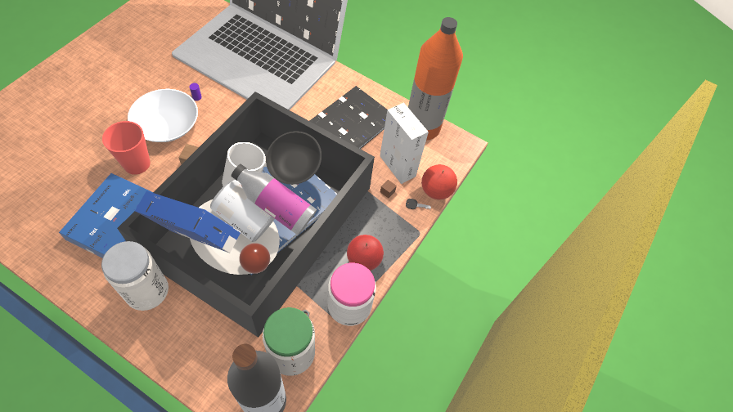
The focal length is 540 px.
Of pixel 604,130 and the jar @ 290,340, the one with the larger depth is pixel 604,130.
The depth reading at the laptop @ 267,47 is 1.4 m.
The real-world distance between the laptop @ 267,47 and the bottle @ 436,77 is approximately 0.5 m.
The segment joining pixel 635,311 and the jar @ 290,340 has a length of 1.6 m.
